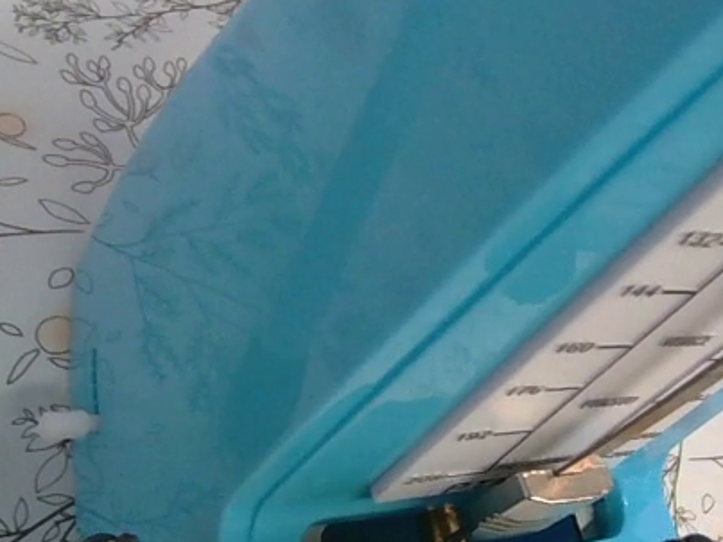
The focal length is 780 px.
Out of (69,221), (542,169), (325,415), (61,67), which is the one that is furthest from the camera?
(61,67)

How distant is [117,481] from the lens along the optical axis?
133 mm

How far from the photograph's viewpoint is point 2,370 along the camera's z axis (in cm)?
15.8

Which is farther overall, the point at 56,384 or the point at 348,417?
the point at 56,384

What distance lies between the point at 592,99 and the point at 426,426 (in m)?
0.04

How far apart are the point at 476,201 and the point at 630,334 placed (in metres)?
0.02

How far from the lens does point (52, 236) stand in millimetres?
178

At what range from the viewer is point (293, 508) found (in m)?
0.10

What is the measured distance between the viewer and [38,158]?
185mm

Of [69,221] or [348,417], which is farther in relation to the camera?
[69,221]

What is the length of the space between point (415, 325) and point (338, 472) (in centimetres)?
2.6

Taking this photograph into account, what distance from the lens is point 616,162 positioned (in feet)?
0.20

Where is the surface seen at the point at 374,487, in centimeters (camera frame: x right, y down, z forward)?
(0.2, 2.6, 9.4)

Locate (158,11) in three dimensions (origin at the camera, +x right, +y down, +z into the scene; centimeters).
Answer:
(-5.8, -7.4, 22.5)

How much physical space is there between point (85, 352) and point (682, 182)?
0.410 ft

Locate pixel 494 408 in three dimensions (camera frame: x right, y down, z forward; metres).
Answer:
(0.014, 0.015, 0.083)

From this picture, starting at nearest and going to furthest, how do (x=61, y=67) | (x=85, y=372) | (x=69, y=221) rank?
1. (x=85, y=372)
2. (x=69, y=221)
3. (x=61, y=67)

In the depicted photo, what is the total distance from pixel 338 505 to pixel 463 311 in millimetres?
37

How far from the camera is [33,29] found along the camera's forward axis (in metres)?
0.20

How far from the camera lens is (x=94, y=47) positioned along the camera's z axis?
0.21m

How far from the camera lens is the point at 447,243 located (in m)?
0.07

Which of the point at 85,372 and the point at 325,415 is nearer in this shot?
the point at 325,415

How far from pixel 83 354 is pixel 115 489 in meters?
0.03
